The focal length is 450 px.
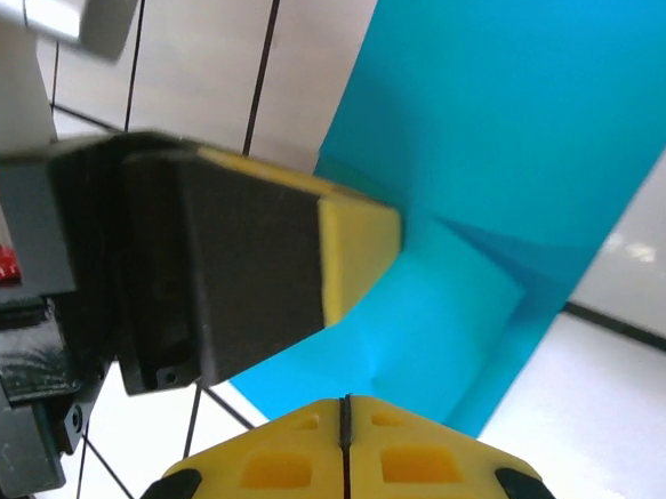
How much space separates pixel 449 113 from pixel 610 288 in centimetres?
6.5

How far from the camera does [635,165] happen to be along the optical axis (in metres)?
0.11

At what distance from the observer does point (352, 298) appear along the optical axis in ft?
0.41

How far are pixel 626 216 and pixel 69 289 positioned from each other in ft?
0.40

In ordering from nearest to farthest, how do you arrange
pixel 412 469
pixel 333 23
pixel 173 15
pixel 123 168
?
pixel 412 469
pixel 123 168
pixel 333 23
pixel 173 15

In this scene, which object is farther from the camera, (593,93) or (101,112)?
(101,112)

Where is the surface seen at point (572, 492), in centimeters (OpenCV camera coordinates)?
(6.3, 6.4, 11.7)

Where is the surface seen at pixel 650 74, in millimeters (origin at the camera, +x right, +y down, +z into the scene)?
(74, -41, 104)

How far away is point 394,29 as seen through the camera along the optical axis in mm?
144

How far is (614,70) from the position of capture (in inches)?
4.26

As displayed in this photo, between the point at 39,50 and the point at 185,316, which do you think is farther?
the point at 39,50

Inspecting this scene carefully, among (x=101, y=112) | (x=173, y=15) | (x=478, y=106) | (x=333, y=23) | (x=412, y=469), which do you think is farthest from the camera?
(x=101, y=112)

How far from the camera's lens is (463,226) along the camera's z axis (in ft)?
0.43

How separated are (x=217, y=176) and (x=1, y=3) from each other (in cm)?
5.2

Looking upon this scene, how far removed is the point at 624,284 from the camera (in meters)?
0.11

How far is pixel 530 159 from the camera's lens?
0.12 m

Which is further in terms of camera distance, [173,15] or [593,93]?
[173,15]

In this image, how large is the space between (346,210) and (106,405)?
0.780 feet

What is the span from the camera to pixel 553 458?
119 millimetres

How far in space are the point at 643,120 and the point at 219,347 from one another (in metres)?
0.12

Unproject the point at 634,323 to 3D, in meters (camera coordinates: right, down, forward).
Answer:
(0.073, 0.018, 0.107)

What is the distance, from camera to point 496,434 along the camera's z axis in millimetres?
129

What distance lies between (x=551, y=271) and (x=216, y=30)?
0.555 ft
